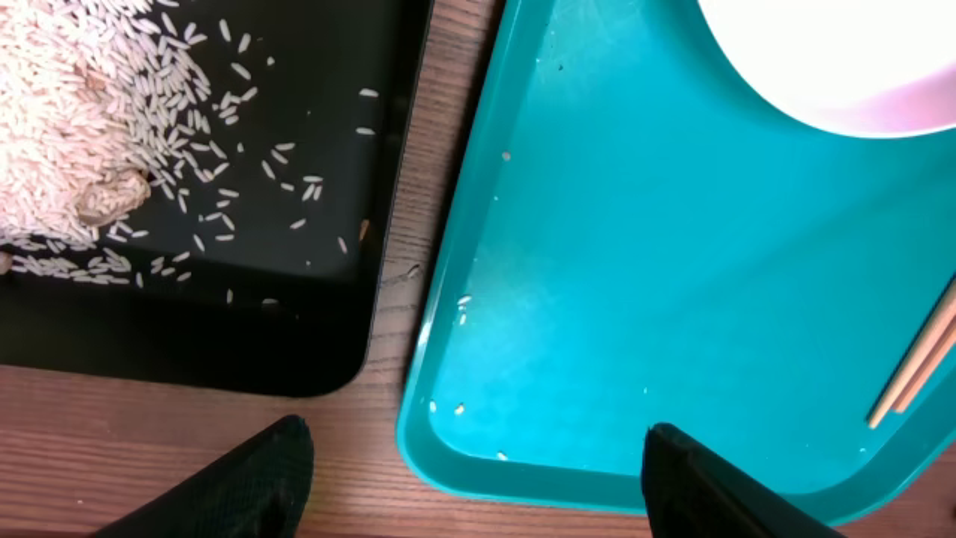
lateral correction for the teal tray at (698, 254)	right
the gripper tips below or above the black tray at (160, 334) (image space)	below
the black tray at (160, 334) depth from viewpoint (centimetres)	18.7
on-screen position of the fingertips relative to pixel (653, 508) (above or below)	above
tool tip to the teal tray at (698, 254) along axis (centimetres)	12.3
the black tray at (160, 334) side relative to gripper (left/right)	left
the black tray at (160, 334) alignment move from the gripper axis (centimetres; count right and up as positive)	[-12.3, -3.2]
